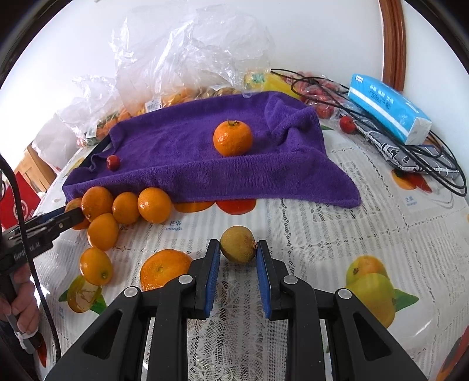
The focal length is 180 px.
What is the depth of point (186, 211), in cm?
16.7
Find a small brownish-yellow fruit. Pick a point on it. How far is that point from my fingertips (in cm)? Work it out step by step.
Where the fingertips would meet: at (239, 249), depth ≈ 12.9 cm
Small brownish-yellow fruit: at (237, 244), depth ≈ 10.8 cm
Forward = object depth − fingertip depth = 10.8 − 12.9 = -2.1 cm
Right of the fingertips ≈ -0.1 cm
Down from the fingertips ≈ -0.9 cm
Distance = √(forward² + right² + down²) = √((-2.1)² + (-0.1)² + (-0.9)²) = 2.3 cm
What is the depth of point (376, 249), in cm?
11.1
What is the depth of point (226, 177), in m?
0.152
